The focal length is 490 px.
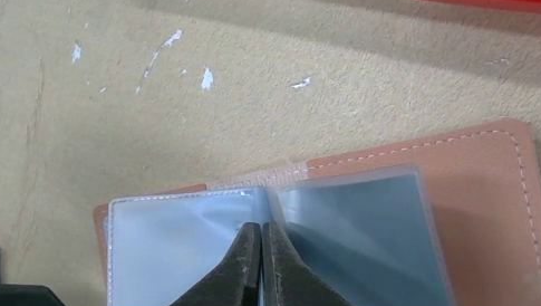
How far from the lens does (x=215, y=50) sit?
0.167 meters

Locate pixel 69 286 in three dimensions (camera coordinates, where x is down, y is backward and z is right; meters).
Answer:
(0.060, -0.213, -0.090)

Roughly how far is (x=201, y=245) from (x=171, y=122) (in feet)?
0.154

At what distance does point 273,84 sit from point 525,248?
85 mm

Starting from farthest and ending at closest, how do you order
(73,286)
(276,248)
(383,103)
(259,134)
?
(73,286) → (259,134) → (383,103) → (276,248)

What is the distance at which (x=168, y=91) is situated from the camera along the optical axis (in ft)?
0.585

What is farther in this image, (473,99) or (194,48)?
(194,48)

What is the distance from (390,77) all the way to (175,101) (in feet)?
0.260

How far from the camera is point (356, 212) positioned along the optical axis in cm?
13.7

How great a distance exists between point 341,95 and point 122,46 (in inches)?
3.74

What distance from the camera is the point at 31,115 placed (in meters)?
0.223

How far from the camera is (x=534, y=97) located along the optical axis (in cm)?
11.8

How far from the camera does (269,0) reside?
0.511 feet

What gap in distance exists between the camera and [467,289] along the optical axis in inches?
4.87

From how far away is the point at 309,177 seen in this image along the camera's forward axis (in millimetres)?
149

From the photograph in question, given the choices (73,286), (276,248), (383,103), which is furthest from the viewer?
(73,286)

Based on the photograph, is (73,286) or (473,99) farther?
(73,286)

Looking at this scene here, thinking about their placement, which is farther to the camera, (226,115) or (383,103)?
(226,115)

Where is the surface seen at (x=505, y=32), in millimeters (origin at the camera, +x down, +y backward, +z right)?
(-29, -121, 58)

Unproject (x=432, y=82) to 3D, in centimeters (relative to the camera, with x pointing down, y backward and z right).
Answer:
(-1.9, -13.0, 4.3)

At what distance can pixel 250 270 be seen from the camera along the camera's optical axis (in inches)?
4.04

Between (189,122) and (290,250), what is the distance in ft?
0.246

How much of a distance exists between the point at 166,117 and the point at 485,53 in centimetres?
10.9
